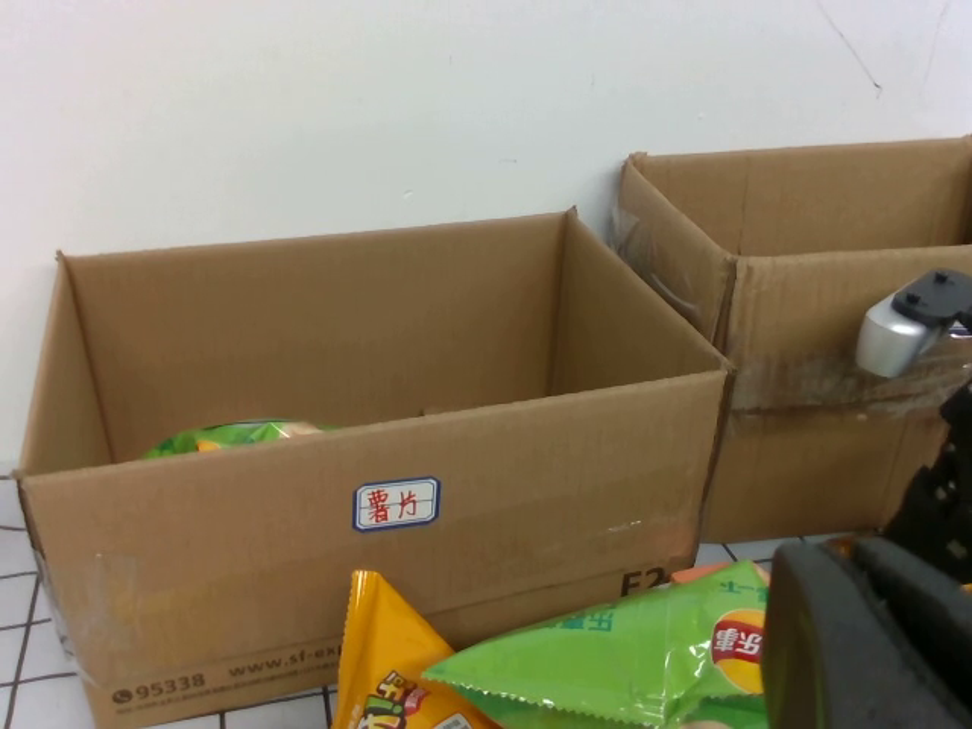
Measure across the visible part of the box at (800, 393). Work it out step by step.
Physical size ≈ 25.1 cm
Endpoints: (789, 149), (807, 532)
Apparent size = √((807 - 789)² + (532 - 149)²) = 383 px
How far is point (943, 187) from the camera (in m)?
0.656
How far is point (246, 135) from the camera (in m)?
0.534
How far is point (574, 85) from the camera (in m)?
0.572
